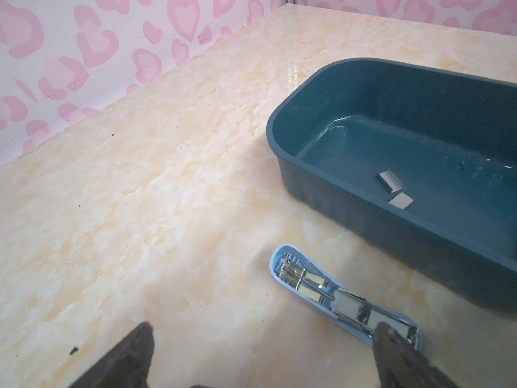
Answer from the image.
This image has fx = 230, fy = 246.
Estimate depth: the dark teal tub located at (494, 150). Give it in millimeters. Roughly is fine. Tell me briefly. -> 224 mm or so.
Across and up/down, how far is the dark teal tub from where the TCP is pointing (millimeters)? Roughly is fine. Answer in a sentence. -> The move is 227 mm to the right and 28 mm up.
